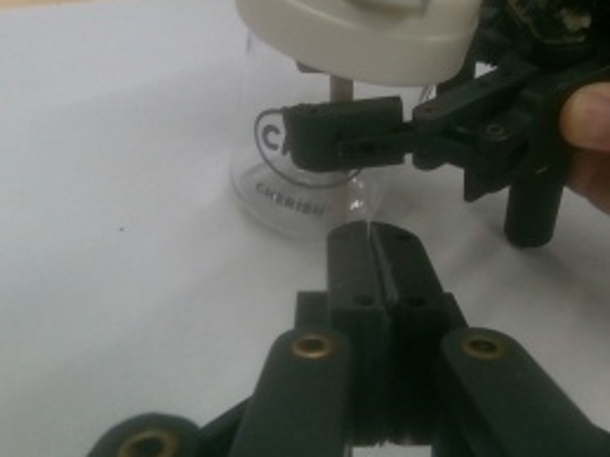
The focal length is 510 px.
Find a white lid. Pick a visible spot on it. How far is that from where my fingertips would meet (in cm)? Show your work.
Where the fingertips would meet: pixel (364, 262), depth ≈ 11.2 cm
White lid: pixel (378, 36), depth ≈ 14.6 cm
Ahead = object depth - fingertip depth = 14.6 - 11.2 = 3.4 cm
Right of the fingertips ≈ 0.7 cm
Down from the fingertips ≈ -6.3 cm
Straight-line distance = √(ahead² + right² + down²) = √(3.4² + 0.7² + (-6.3)²) = 7.2 cm
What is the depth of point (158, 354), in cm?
16.9
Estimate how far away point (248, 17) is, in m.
0.160
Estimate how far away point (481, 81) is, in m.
0.163
